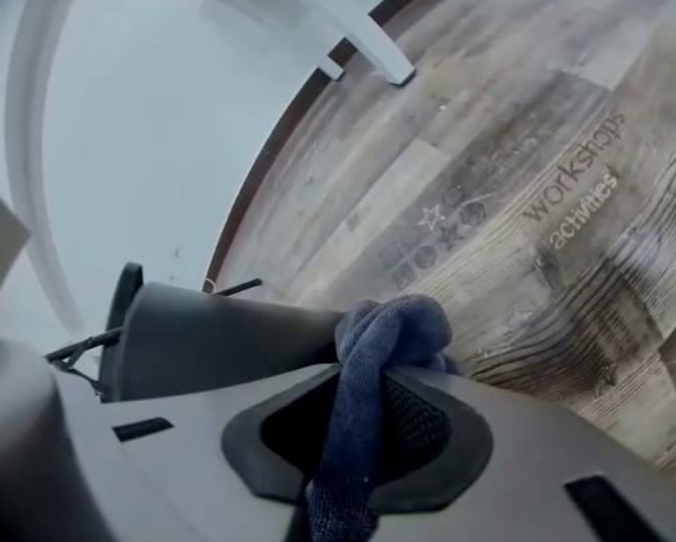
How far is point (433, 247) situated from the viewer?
227 mm

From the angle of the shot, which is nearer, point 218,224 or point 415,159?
point 415,159

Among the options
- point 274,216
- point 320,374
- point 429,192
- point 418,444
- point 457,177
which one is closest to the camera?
point 418,444

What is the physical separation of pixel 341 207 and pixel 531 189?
32.0 cm

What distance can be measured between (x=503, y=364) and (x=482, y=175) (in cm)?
21.0

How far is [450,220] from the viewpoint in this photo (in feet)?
0.704

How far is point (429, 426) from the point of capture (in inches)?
2.38

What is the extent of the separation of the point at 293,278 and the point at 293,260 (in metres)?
0.050

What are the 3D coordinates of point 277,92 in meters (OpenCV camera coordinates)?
(-0.291, -0.788, 0.710)

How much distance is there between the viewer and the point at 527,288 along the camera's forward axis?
0.456 ft

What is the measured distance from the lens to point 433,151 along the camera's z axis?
0.249 metres

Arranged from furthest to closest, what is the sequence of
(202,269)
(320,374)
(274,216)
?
(202,269)
(274,216)
(320,374)

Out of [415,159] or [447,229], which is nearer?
[447,229]

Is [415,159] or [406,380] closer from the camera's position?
[406,380]

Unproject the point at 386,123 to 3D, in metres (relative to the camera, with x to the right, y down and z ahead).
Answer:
(0.093, -0.302, 0.346)

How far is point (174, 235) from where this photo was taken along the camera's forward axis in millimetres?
1086

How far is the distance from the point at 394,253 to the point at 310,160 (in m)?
0.477

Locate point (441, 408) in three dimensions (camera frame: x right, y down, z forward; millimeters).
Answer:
(35, 50, 58)

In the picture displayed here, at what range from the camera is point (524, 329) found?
134 mm

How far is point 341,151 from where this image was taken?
453 millimetres

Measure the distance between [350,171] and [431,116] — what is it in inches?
7.63

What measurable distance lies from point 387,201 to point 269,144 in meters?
0.879

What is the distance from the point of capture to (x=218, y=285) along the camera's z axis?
134.2 cm
